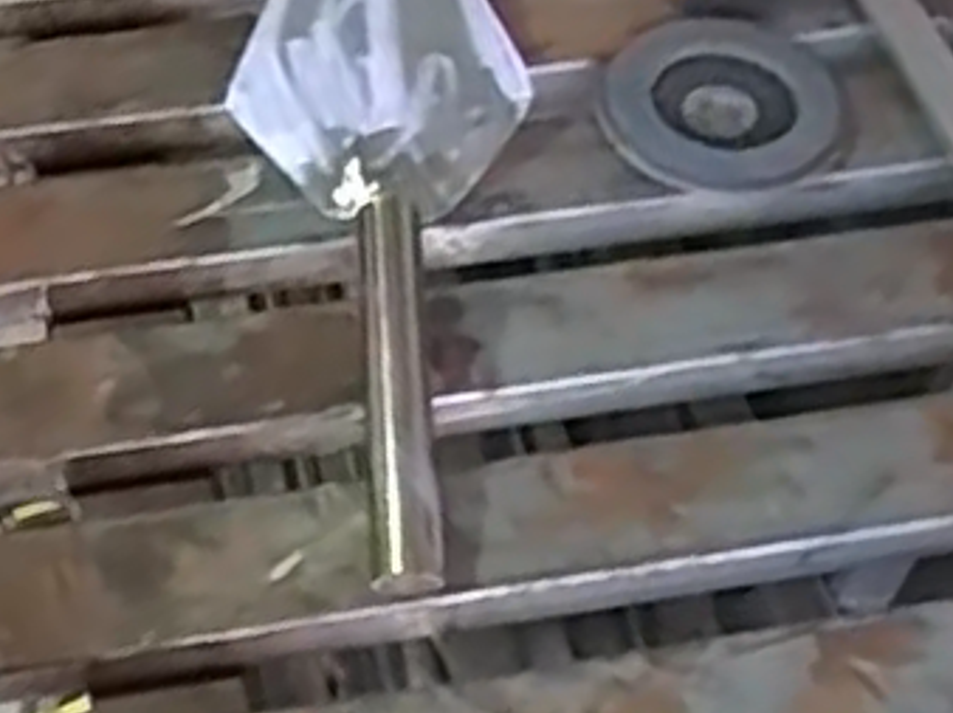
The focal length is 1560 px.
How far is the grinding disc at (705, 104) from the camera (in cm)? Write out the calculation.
Edge pixels: (594, 107), (845, 107)
Actual size ≈ 9.7 cm
Size in the image = 845 − 594 = 251 px
Distance from the camera = focal length × actual size / size in the image = 1560 × 9.7 / 251 = 60.3 cm
